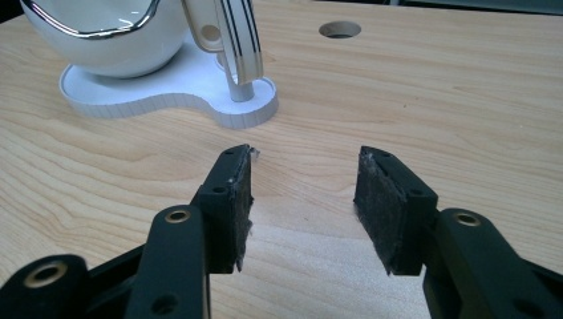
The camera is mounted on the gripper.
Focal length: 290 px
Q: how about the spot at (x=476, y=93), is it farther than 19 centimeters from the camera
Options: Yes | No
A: Yes
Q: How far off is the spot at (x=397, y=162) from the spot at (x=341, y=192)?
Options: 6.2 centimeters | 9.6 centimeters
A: 9.6 centimeters
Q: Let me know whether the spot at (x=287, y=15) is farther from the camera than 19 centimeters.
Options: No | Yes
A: Yes
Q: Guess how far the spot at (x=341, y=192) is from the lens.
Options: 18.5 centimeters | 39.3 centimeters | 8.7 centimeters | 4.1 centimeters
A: 18.5 centimeters
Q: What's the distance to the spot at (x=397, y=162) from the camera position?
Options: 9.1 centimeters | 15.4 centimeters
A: 9.1 centimeters
